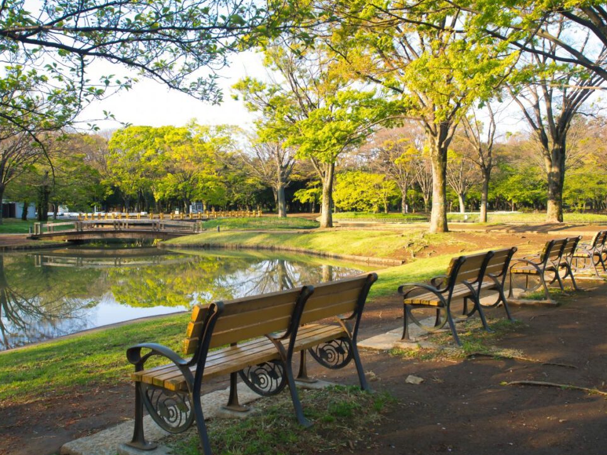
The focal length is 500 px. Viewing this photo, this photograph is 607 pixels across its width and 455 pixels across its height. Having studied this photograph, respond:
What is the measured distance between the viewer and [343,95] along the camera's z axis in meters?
19.4

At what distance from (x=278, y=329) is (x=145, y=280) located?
15.9 metres

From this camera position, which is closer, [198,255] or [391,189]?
[198,255]

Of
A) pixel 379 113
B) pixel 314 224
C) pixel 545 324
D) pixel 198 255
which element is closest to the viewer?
pixel 545 324

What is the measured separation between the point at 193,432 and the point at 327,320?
4.80 metres

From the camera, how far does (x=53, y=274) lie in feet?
66.0

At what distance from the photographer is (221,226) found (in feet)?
124

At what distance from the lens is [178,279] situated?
1810 cm

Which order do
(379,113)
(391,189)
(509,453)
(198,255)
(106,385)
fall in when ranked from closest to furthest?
(509,453) → (106,385) → (379,113) → (198,255) → (391,189)

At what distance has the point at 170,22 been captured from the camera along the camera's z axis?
5602mm

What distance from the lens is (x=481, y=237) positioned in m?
19.8

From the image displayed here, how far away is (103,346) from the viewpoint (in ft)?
24.7

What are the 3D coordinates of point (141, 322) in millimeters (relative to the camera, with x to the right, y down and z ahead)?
(-3282, 1921, 10159)

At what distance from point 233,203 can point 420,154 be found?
37008 millimetres

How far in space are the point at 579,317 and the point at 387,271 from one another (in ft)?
28.2

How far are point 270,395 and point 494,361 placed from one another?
249 cm

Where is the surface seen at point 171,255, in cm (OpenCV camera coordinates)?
(-734, 154, 2788)

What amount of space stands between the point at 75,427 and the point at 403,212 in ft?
155

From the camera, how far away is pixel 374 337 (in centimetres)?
617

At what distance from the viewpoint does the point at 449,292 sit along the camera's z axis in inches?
225

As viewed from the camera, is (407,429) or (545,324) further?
(545,324)

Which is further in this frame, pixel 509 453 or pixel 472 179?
pixel 472 179

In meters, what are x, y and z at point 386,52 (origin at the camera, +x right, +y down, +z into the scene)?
(3.13, -6.56, 18.62)
